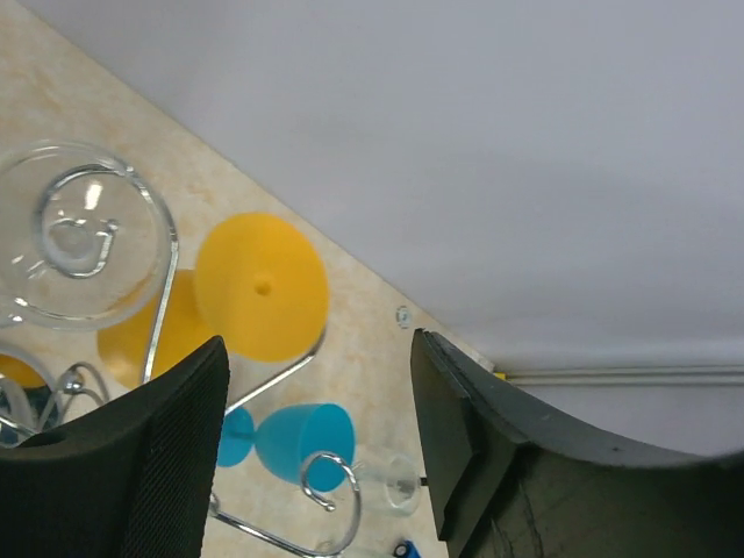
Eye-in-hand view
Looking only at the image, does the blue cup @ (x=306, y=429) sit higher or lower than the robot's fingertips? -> lower
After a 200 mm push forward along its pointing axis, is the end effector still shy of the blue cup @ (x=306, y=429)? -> nope
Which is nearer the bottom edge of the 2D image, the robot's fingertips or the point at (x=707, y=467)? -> the point at (x=707, y=467)
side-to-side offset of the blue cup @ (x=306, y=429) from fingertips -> left: 0.020 m
